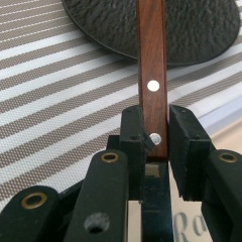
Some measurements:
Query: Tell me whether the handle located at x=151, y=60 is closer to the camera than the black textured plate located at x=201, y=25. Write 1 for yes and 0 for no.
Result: 1
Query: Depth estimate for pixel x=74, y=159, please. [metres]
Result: 0.174
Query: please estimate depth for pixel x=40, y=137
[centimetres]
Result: 18.0
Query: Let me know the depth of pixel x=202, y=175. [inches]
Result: 3.0
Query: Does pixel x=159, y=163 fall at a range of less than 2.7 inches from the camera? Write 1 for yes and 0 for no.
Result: 0
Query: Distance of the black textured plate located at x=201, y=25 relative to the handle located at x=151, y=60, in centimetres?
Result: 18.7
